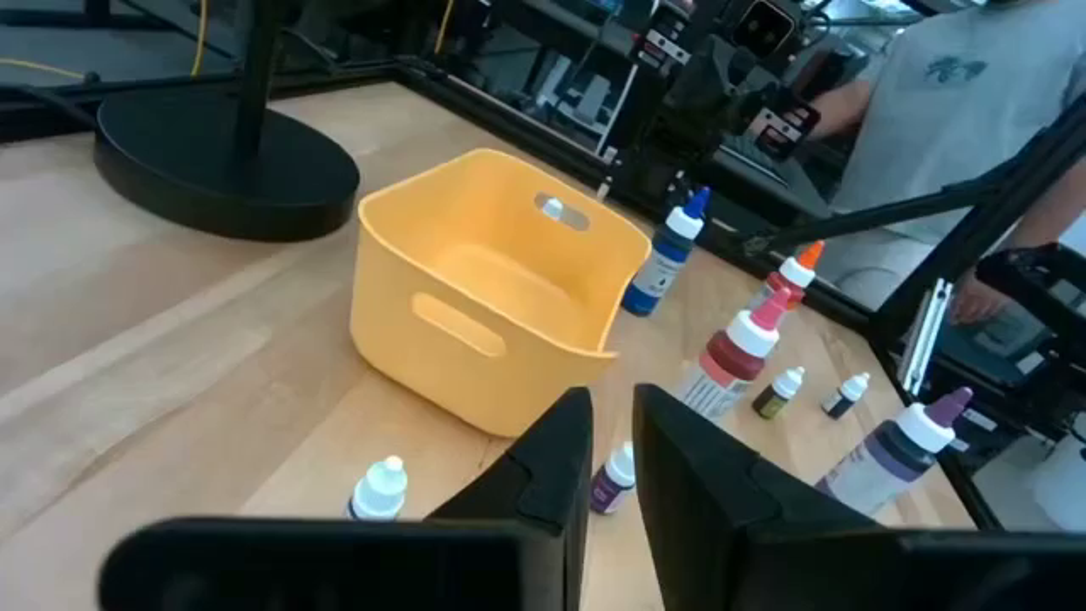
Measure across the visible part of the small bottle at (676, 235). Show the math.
Physical size ≈ 11.4 cm
Edge pixels: (635, 315), (701, 188)
Size in pixels = √((701 − 635)² + (315 − 188)²) = 143 px
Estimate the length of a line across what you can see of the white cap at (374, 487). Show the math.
Physical size ≈ 1.9 cm
Edge pixels: (355, 487), (406, 487)
Size in pixels = 406 − 355 = 51 px
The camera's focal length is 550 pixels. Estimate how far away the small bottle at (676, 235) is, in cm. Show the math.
Distance from the camera = focal length × physical size / size in pixels = 550 × 11.4 / 143 = 43.8 cm
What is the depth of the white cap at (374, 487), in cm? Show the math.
Distance from the camera = focal length × physical size / size in pixels = 550 × 1.9 / 51 = 20.5 cm
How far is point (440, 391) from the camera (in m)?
0.273
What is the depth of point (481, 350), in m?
0.256
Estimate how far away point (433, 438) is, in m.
0.258
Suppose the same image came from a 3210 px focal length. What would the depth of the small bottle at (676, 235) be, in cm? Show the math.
Distance from the camera = focal length × physical size / size in pixels = 3210 × 11.4 / 143 = 255.9 cm
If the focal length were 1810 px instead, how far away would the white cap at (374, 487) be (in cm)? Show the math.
Distance from the camera = focal length × physical size / size in pixels = 1810 × 1.9 / 51 = 67.4 cm
